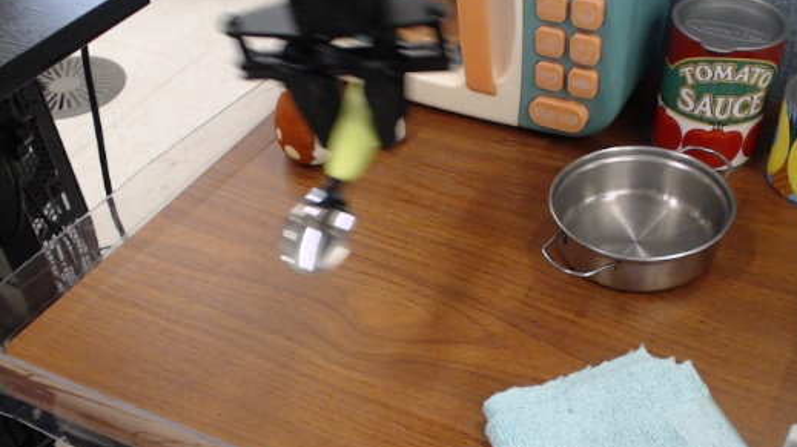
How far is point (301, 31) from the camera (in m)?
0.402
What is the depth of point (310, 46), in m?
0.424
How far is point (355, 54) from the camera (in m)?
0.418
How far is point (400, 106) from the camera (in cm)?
42.2
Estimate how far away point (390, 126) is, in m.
0.433
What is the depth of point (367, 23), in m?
0.399
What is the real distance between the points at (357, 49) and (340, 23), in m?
0.025
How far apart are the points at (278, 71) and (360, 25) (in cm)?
5.3
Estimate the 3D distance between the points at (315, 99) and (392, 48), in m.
0.045
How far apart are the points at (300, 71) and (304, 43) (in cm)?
1.4
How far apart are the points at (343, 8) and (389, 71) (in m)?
0.033
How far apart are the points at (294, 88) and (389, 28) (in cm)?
5.6
